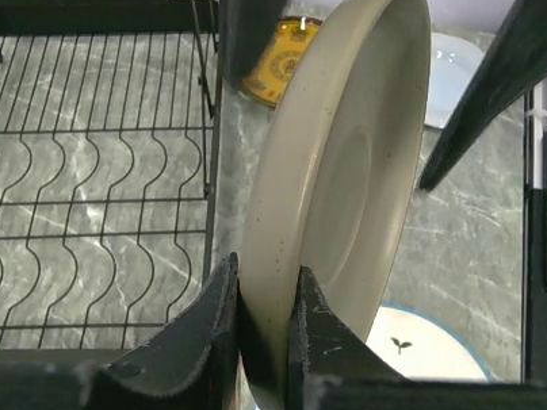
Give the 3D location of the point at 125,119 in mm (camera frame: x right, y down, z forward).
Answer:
(-166, -95, 601)

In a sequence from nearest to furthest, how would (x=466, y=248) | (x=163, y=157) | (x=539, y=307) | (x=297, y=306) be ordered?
(x=297, y=306), (x=539, y=307), (x=466, y=248), (x=163, y=157)

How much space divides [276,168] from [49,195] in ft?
1.623

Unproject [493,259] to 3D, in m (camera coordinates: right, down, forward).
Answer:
(0.217, 0.054, 0.513)

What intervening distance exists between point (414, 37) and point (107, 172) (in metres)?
0.444

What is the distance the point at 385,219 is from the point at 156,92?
46.3 cm

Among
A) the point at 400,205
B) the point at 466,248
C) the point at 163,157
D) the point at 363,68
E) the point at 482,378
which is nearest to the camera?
the point at 363,68

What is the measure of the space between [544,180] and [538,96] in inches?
4.97

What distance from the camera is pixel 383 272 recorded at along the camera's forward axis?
0.223 meters

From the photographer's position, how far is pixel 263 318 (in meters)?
0.102

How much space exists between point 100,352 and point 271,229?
1.207 feet

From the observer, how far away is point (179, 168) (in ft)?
1.865

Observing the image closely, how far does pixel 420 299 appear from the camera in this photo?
493 millimetres

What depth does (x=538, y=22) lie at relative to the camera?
0.367 feet

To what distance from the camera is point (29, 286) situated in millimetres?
501

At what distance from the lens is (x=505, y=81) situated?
0.123m

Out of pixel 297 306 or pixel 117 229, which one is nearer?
pixel 297 306

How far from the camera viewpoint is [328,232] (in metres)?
0.183

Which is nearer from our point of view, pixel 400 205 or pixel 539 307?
pixel 400 205

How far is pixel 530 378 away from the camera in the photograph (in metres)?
0.453

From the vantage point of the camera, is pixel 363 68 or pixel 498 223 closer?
pixel 363 68

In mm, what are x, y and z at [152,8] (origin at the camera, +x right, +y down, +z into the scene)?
(-142, -231, 631)

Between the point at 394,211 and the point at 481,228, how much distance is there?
1.140 feet
